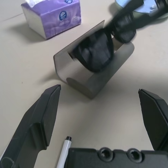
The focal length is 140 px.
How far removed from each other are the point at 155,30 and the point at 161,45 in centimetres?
6.8

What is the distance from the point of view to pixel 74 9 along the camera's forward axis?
36.7 cm

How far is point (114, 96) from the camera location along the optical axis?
24.9 cm

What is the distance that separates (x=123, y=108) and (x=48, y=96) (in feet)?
0.54

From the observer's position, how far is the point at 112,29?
8.26 inches

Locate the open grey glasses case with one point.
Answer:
[97,85]

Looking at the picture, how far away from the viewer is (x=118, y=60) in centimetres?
27.8

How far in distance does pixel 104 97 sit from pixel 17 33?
0.31 metres

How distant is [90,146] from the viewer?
195 millimetres

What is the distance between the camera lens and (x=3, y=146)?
200 millimetres

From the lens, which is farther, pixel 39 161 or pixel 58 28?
pixel 58 28

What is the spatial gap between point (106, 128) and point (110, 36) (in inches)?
5.58

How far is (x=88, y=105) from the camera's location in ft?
0.78

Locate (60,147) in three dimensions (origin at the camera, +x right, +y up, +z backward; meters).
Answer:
(-0.034, -0.091, -0.196)

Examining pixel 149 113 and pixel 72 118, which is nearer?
pixel 149 113

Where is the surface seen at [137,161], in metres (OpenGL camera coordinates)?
(0.022, -0.031, -0.055)

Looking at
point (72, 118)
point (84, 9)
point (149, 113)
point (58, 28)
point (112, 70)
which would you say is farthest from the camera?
point (84, 9)

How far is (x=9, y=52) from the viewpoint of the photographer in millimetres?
336
